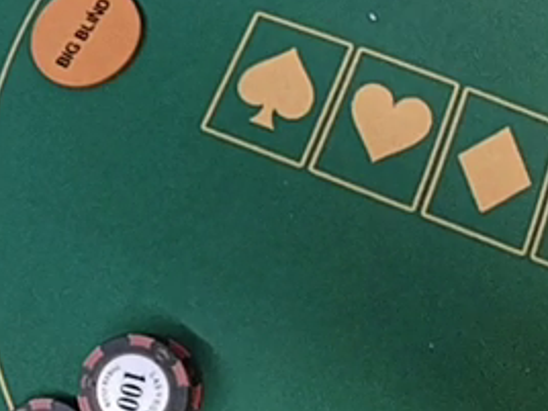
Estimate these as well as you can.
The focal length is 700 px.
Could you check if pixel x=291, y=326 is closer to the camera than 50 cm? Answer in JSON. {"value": true}
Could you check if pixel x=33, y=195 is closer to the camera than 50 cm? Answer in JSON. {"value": true}
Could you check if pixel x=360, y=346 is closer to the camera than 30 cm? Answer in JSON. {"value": true}
